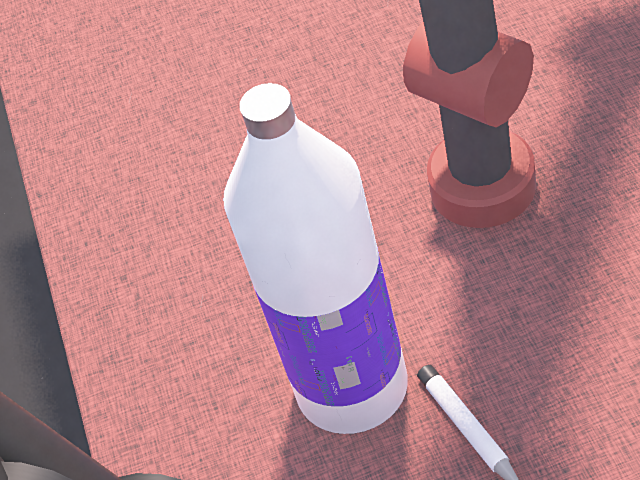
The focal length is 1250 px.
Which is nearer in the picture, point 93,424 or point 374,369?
point 374,369

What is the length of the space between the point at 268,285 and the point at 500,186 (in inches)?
11.23

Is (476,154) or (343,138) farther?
(343,138)

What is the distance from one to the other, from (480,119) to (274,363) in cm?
25.1

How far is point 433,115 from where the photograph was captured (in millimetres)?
1127

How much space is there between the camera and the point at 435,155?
3.443 ft

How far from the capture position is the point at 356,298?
32.38 inches

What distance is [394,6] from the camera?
122.7 centimetres

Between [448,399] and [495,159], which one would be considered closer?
[448,399]

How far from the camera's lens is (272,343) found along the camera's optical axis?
100.4 centimetres

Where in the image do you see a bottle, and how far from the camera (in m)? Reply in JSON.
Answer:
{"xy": [315, 266], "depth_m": 0.780}

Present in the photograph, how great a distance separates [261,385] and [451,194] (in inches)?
8.61

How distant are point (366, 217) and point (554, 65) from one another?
0.41 meters

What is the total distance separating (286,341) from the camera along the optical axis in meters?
0.86

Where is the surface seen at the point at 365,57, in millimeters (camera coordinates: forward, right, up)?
(1190, 43, 173)

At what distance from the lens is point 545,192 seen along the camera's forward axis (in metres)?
1.05

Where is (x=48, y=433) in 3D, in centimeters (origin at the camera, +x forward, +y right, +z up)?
(62.9, -13.6, -9.7)

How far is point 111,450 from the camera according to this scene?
96.9cm
